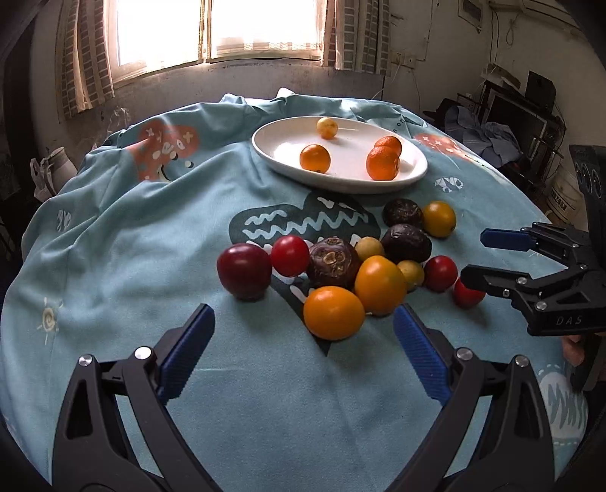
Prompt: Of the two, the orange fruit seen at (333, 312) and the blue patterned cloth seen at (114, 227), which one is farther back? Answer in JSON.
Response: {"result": "blue patterned cloth"}

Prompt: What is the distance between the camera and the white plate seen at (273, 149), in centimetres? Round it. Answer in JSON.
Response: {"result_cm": 32}

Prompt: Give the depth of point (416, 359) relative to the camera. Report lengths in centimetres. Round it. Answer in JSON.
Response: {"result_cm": 8}

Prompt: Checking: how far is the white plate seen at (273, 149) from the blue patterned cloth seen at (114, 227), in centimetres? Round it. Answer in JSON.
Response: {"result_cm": 24}

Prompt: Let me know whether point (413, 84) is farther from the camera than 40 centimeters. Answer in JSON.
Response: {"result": true}

